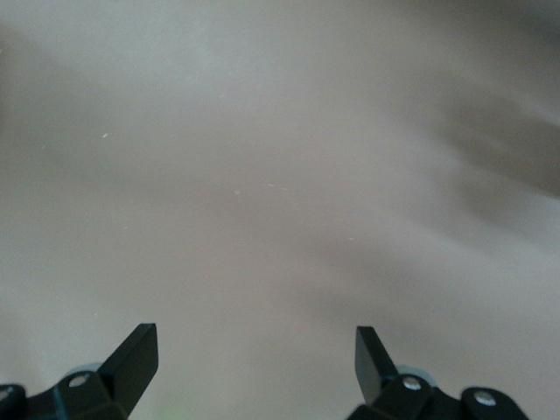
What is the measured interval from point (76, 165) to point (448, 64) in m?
0.58

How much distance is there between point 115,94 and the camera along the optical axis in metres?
0.51

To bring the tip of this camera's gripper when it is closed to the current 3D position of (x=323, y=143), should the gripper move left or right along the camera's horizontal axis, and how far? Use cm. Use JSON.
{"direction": "right", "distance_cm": 7.2}

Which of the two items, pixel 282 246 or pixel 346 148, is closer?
pixel 346 148

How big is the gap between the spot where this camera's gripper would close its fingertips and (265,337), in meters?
0.44

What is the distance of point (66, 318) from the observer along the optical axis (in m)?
0.59

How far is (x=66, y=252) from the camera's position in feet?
1.84

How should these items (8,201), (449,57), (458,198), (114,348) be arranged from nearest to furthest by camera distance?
(449,57) → (458,198) → (8,201) → (114,348)

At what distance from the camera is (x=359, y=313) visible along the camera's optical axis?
1.839 ft

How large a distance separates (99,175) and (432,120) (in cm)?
51.8

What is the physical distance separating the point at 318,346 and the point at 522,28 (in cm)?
56.7

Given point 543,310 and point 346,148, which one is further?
point 543,310

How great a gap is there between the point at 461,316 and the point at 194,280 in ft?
1.46

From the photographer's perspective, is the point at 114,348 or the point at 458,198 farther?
the point at 114,348

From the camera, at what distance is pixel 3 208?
1.807ft

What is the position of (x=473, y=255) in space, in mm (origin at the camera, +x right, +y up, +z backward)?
(303, -71, -533)

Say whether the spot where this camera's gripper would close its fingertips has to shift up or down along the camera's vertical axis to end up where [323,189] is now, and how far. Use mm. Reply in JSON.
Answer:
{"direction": "up", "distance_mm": 93}

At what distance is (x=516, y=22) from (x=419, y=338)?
49.4 cm

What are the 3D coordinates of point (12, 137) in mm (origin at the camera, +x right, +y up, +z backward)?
(-423, 116, -527)

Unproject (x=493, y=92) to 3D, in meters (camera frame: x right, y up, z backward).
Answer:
(0.305, 0.172, -0.483)

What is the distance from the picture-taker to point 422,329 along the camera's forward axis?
0.56 metres

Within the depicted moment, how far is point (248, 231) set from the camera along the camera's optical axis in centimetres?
54.1

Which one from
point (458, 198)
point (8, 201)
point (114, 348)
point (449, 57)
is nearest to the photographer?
point (449, 57)

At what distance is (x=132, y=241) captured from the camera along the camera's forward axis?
0.55 metres

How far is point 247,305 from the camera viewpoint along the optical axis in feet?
1.86

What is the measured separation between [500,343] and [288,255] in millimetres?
386

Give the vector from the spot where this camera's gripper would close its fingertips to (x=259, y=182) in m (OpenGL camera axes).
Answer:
(-0.024, 0.104, -0.360)
